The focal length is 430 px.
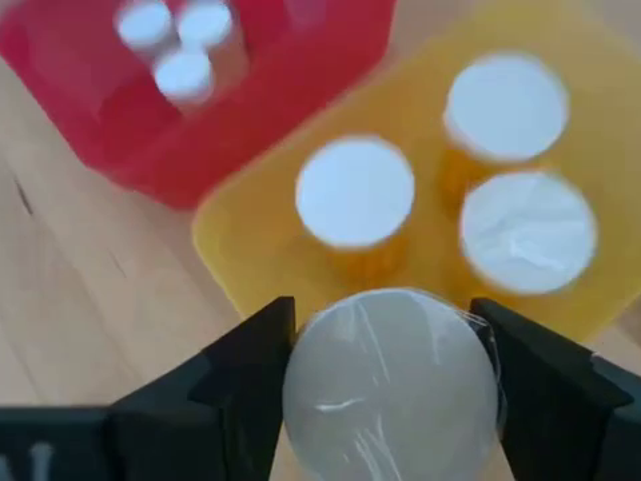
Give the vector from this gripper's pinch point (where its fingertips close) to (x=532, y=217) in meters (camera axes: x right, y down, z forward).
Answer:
(0.058, -0.027, 0.041)

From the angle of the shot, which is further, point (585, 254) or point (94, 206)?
point (94, 206)

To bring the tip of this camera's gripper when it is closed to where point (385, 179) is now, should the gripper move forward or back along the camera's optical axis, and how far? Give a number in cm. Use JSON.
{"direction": "forward", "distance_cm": 5.5}

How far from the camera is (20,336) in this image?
237mm

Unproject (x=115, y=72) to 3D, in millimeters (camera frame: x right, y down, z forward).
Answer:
(-128, -105, 277)

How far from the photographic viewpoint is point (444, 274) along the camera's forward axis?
8.30 inches

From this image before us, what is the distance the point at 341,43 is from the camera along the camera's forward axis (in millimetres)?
226

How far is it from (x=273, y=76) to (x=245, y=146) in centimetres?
4.2

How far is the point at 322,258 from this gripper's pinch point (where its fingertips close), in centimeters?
11.7

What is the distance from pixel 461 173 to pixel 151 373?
177 mm

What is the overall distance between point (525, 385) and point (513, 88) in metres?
0.13

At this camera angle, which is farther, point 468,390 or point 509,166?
point 509,166

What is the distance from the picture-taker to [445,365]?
0.09 m

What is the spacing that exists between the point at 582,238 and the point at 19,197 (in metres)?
0.30

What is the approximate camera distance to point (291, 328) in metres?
0.10

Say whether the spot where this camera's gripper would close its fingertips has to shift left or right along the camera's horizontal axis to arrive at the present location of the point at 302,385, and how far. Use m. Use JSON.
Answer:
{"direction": "left", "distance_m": 0.021}

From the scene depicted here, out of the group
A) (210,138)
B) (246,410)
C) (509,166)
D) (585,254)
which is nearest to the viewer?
(246,410)

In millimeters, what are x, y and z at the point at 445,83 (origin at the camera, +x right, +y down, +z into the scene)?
(68, -85, 229)

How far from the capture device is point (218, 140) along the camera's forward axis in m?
0.21

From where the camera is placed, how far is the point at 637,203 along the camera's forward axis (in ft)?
0.68

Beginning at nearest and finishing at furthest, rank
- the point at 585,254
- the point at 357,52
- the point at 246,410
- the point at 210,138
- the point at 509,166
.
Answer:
1. the point at 246,410
2. the point at 585,254
3. the point at 509,166
4. the point at 210,138
5. the point at 357,52

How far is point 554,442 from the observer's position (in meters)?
0.07

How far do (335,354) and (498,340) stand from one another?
0.03 metres

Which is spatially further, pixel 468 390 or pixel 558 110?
pixel 558 110

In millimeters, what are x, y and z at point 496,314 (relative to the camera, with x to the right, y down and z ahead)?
(38, 16, 91)

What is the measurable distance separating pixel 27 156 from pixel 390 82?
0.23 m

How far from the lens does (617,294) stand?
7.71 inches
